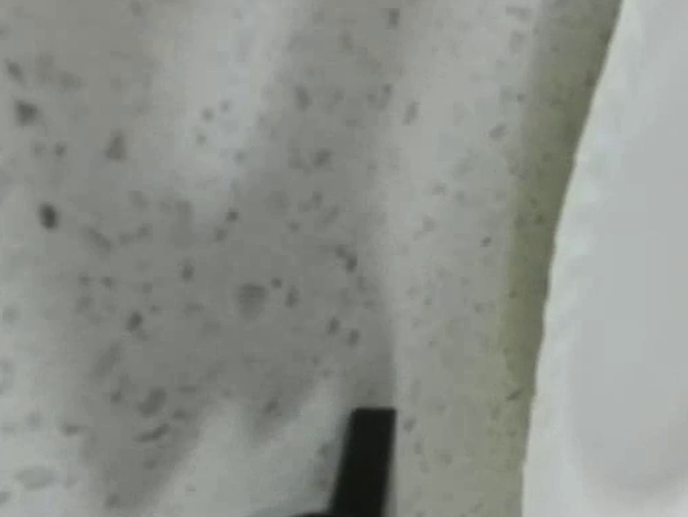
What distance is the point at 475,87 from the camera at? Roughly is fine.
The depth is 6 in.
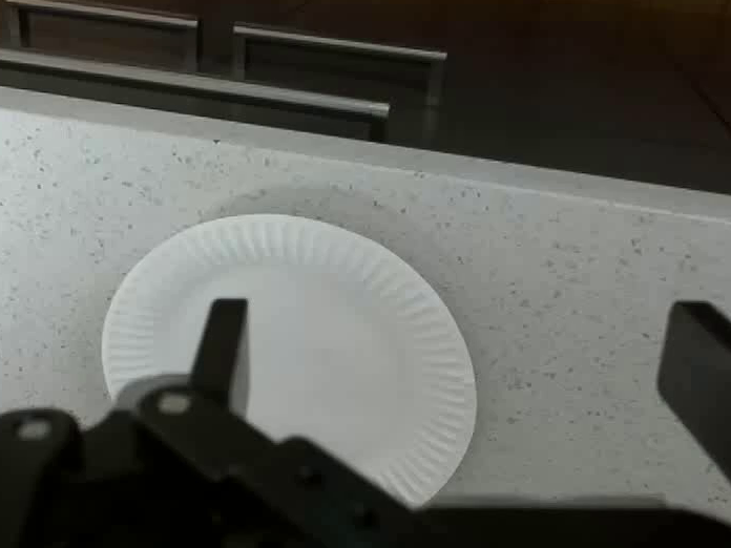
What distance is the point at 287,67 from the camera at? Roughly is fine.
The depth is 23 in.
